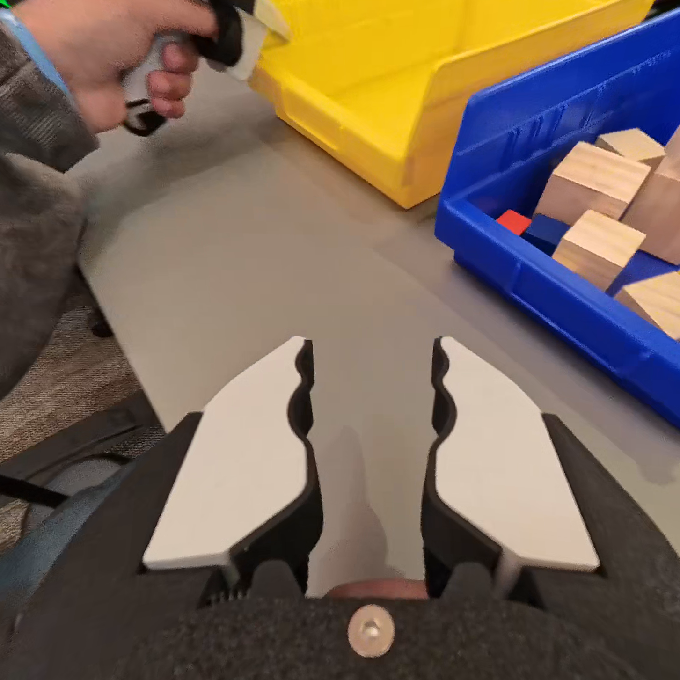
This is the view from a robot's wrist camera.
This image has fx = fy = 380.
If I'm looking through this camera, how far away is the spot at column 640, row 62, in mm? 273 millimetres
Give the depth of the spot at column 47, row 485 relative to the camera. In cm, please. 87.2 centimetres
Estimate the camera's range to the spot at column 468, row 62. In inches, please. 9.1 inches
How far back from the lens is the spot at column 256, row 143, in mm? 370 millimetres
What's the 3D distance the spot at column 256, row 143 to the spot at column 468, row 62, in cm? 20.5 centimetres
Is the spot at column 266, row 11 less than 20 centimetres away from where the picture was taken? no
